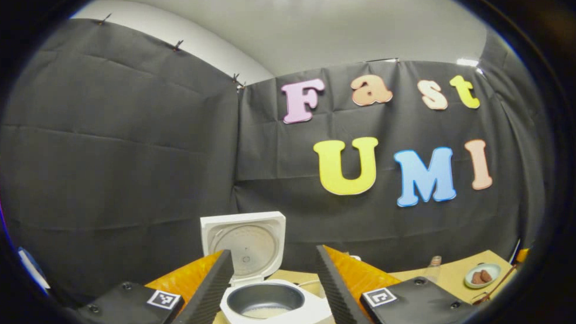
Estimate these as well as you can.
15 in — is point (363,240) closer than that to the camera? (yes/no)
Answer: No
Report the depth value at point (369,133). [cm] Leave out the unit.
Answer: 91.9
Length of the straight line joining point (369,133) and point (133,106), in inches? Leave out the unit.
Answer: 46.1
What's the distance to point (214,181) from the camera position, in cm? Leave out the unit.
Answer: 102.0
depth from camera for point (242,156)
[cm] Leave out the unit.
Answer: 120.1
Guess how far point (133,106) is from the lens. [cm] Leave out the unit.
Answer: 59.6
